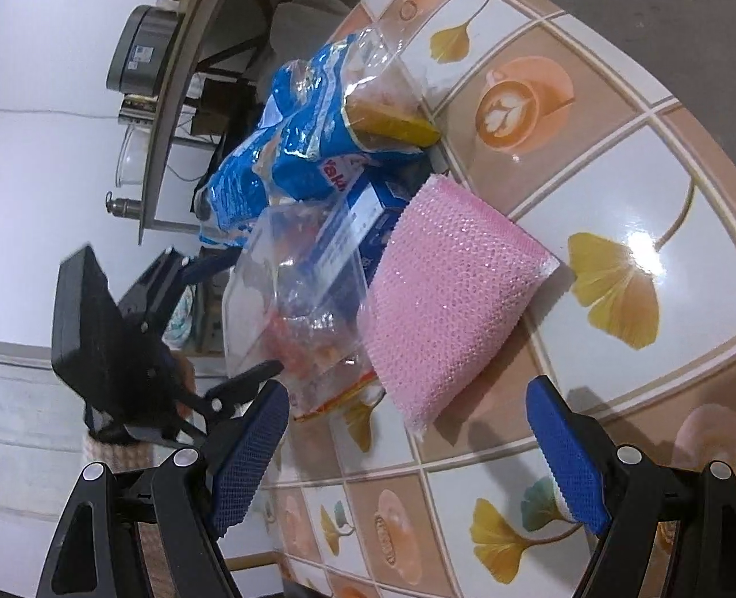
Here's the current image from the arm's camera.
What's the distance to the surface at [433, 285] from the camera position in cm? Roughly is fine. Tell me briefly. It's 15 centimetres away.
Which is more close to camera, the surface at [393, 128] or the surface at [704, 389]? Tell me briefly. Closer: the surface at [704, 389]
Work out how far the surface at [336, 177] is from the camera's viewpoint. Give it in cm. Roughly is fine. Tell me briefly. The camera is 18 centimetres from the surface at [336, 177].
Which of the surface at [574, 181] and the surface at [655, 154] is at the front, depth-wise? Tell me briefly. Should be the surface at [655, 154].
Give an estimate of the distance between the surface at [433, 285] and the surface at [704, 389]. Give it in cm. Roughly is fine. Tell me briefly. They're about 11 centimetres apart.
